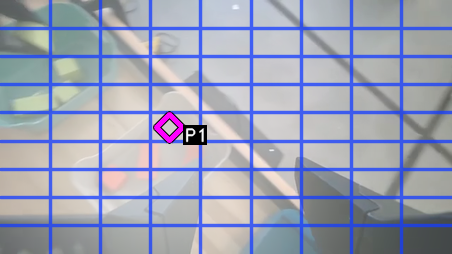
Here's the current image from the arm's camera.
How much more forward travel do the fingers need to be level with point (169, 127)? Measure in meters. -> Point (169, 127) lies ahead of the gripper tips, along the gripper axis, by 0.303 metres.
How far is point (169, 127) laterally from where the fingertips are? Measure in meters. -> The lateral shift required before the jaws line up with point (169, 127) is 0.124 metres left.
